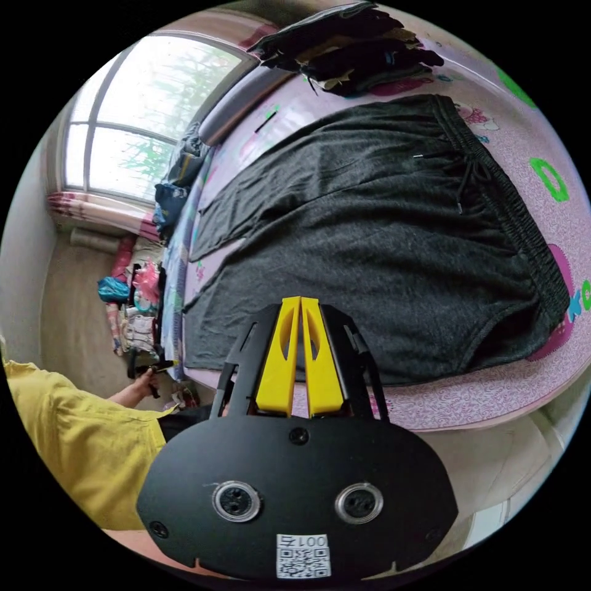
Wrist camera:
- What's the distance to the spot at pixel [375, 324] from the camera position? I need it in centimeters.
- 19.2 centimeters.
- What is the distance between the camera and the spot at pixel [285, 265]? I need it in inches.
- 12.2 inches.
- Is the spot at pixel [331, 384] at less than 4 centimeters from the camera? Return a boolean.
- False
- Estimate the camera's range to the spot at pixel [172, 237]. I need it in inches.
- 44.8 inches.
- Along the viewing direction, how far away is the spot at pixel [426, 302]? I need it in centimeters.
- 15.4 centimeters.
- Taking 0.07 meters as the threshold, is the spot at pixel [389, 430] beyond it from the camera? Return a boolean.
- False
